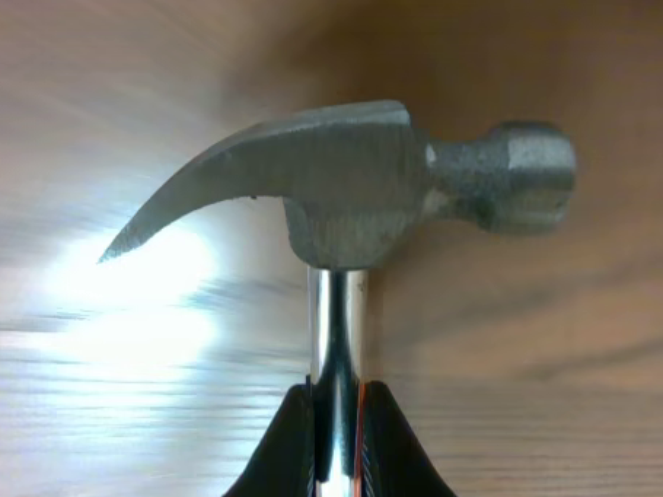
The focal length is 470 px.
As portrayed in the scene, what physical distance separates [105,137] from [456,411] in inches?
4.17

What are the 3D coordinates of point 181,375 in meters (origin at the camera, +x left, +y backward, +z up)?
(0.038, -0.118, -0.032)

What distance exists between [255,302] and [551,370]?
0.249ft

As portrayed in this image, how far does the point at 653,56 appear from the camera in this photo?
0.088m

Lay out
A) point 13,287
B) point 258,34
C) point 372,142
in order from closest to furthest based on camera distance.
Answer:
point 372,142 → point 258,34 → point 13,287

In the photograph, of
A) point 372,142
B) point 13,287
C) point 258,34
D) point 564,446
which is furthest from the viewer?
point 564,446

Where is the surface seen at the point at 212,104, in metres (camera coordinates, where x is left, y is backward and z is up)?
(0.023, -0.092, 0.028)

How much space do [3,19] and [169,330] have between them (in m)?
0.070

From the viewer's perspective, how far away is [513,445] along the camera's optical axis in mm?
129

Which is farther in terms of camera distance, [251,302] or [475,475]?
[475,475]

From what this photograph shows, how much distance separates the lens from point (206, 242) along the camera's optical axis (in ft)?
0.340

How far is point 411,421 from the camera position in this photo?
12.5 centimetres

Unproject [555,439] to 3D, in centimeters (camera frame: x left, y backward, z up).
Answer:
(-6.1, -12.8, -5.2)

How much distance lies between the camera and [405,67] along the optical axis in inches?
3.51

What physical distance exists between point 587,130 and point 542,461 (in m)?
0.092

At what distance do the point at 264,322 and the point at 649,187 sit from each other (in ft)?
0.294

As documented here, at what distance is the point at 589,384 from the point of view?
0.120 m

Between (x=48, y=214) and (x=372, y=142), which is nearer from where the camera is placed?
(x=372, y=142)

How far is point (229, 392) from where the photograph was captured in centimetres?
12.1

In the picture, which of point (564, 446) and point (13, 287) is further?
point (564, 446)

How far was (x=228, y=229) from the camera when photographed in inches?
4.03

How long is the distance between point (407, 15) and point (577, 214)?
5.5cm

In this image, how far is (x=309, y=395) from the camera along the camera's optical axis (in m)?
0.089
